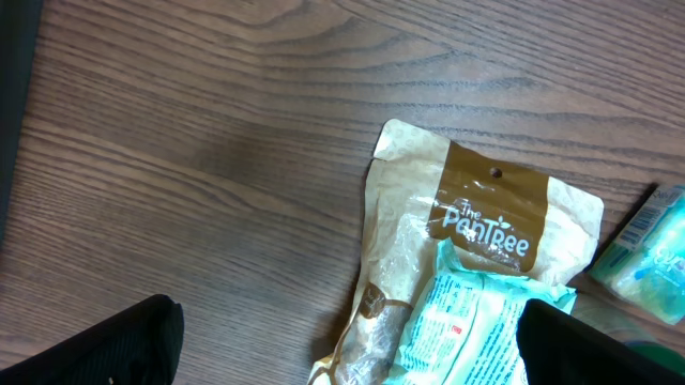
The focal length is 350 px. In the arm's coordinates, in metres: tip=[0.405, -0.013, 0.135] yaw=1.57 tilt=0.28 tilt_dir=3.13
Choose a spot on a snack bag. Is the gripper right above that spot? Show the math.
Snack bag: at (517, 219)
Spot straight below the gripper: (342, 207)
Offset right in the image ≈ 0.106 m
Offset up in the image ≈ -0.001 m
Image right, in the arm's axes = (cos(yaw), sin(yaw)) = (cos(1.57), sin(1.57)) = (0.001, 1.000)
Image up, in the arm's axes = (-sin(yaw), cos(yaw)) = (-1.000, 0.001)
Move = offset right × image right + offset up × image up = 0.106 × (0.001, 1.000) + (-0.001) × (-1.000, 0.001) = (0.001, 0.106) m
New position = tip + move = (0.405, -0.013) + (0.001, 0.106) = (0.406, 0.093) m
Length of the move = √(0.001² + 0.106²) = 0.106 m
Lined up (within 0.02 m)? 0.106 ≥ 0.02, so no
